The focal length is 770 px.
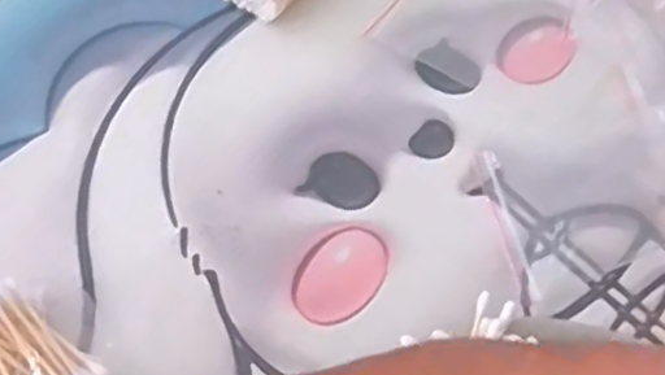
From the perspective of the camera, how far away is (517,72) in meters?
0.425

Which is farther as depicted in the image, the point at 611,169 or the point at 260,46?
the point at 260,46

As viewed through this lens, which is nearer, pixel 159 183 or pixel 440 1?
pixel 159 183

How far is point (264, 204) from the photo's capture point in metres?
0.386

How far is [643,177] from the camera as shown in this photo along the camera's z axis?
379 mm

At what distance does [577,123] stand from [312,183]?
14.0 centimetres

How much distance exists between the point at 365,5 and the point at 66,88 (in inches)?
7.03

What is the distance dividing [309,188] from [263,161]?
0.096 feet

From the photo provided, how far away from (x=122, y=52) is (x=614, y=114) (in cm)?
27.0

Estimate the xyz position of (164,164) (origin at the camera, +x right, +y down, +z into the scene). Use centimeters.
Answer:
(-8.8, -1.2, 39.4)

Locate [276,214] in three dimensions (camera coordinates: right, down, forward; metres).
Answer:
(-0.029, 0.013, 0.383)

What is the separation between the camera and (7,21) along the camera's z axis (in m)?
0.437

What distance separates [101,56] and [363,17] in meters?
0.153

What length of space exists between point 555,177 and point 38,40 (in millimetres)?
296

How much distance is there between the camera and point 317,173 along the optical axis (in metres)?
0.394

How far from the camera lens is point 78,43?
433mm

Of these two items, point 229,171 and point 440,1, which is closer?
point 229,171

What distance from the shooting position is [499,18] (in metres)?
0.443

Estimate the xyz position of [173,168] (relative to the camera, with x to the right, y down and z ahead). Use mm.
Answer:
(-83, -10, 393)

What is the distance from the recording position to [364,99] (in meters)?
0.415

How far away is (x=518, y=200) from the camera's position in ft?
1.267
